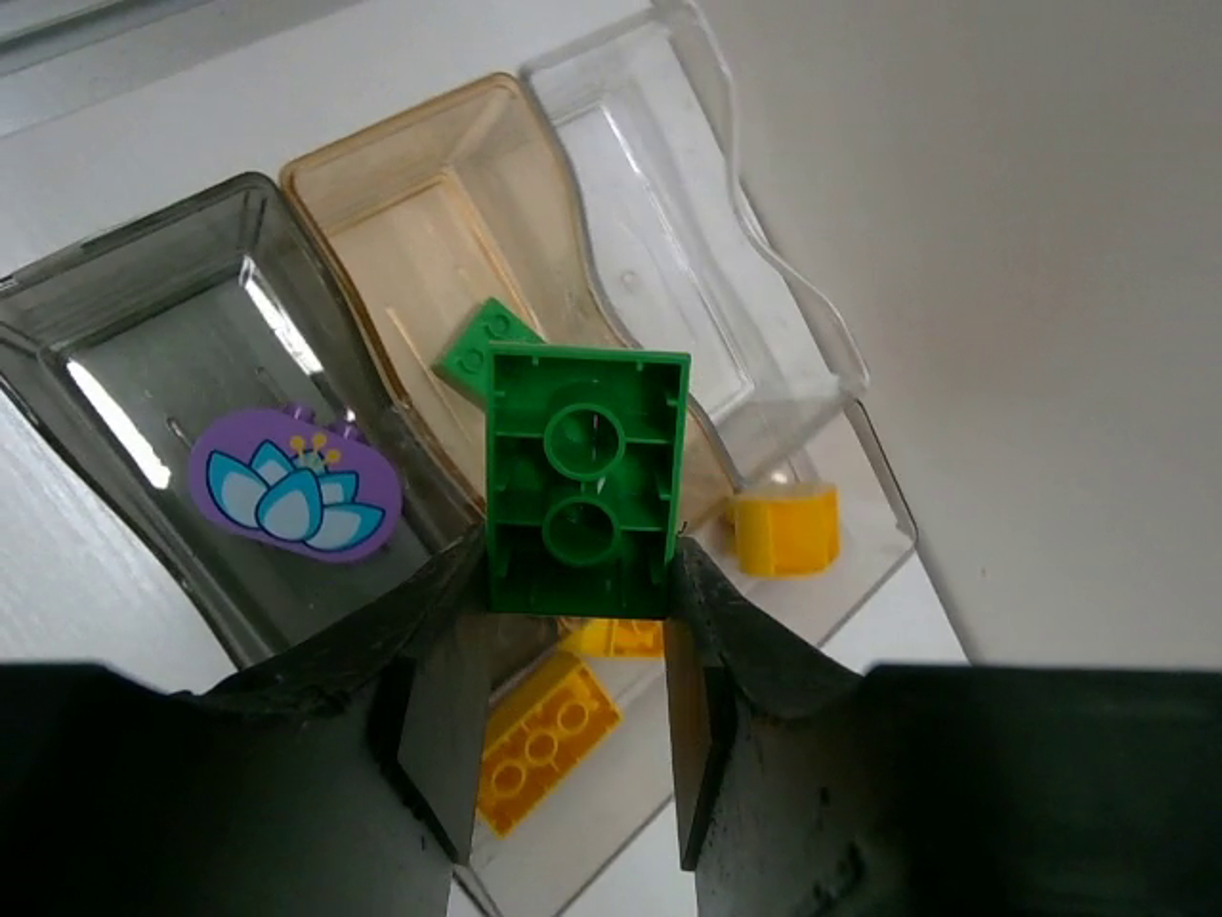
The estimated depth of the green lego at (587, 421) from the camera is 13.1 centimeters.
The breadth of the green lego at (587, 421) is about 3.3 centimeters.
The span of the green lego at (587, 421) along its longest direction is 4.8 centimeters.
